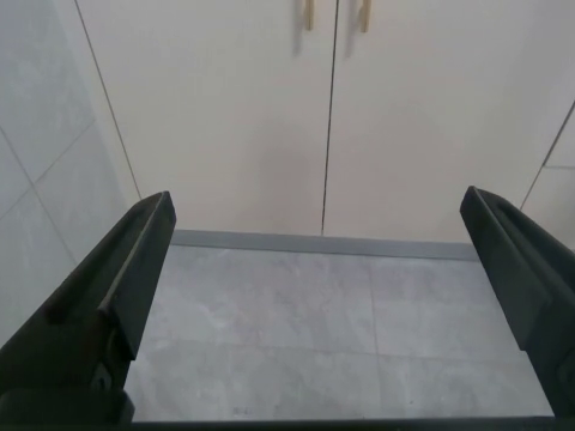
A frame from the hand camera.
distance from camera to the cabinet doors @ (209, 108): 69 cm
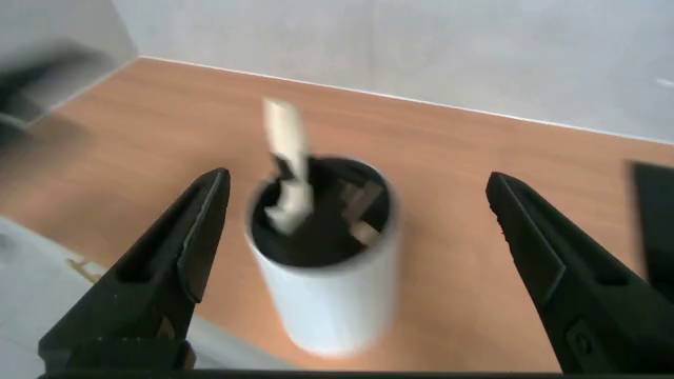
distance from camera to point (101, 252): 60 cm
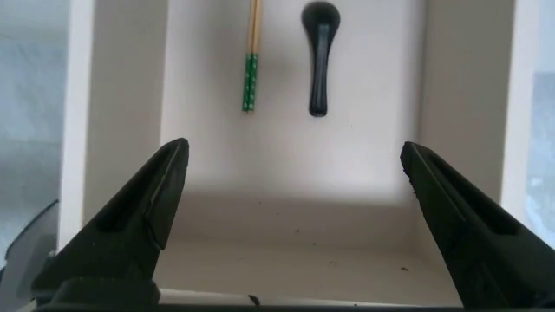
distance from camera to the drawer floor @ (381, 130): 36 cm
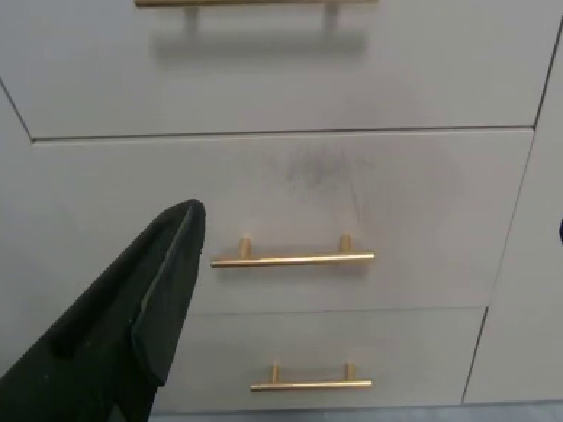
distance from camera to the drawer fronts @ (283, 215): 41 cm
